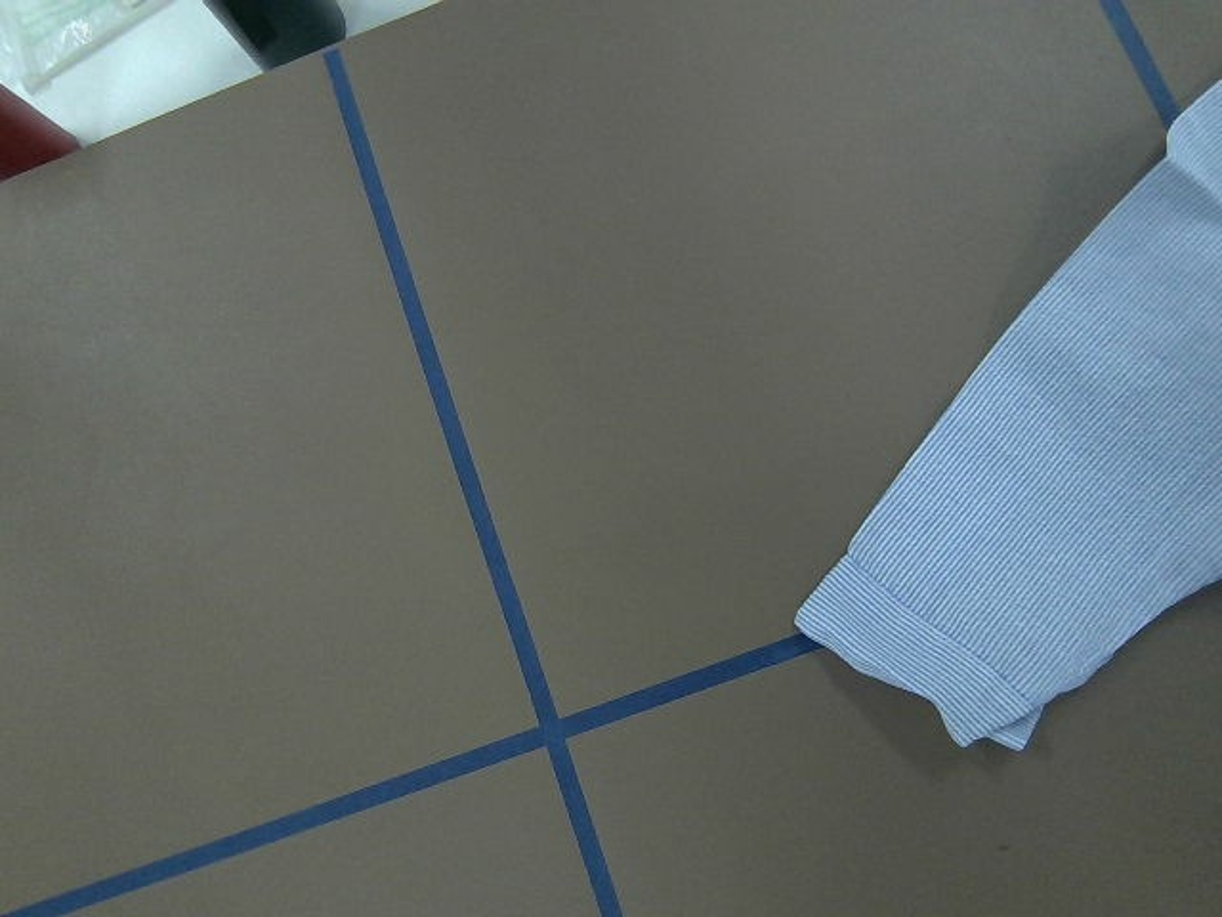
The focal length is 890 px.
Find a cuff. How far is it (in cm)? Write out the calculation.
Pixel: (850, 616)
Edge pixels: (820, 589), (1021, 747)
Size in the image = √((1021 − 820)² + (747 − 589)²) = 256 px
Physical size ≈ 11.3 cm
Depth = focal length × physical size / size in the image = 890 × 11.3 / 256 = 39.3 cm
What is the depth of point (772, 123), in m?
0.469
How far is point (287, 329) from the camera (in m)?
0.483
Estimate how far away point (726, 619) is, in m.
0.436
